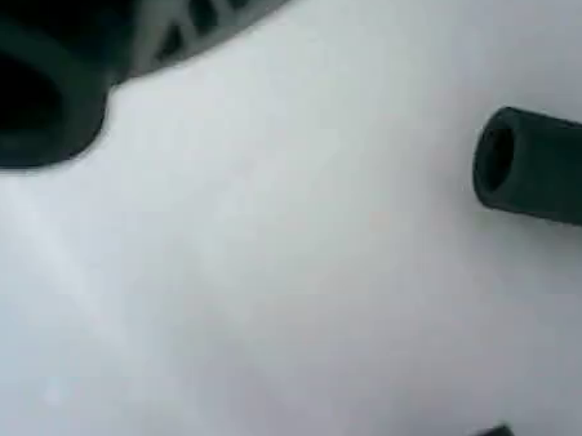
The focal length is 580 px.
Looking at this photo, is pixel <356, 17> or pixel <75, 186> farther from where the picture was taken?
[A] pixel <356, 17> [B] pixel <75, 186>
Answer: A
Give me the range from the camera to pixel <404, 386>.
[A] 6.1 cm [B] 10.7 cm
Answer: B
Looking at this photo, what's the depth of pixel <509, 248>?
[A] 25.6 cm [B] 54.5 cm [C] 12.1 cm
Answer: C
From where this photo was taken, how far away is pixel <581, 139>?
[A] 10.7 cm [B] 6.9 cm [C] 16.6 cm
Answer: A
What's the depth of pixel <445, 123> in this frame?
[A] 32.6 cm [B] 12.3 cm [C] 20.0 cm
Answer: B
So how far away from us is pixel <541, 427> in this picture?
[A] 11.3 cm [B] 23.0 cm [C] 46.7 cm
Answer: A
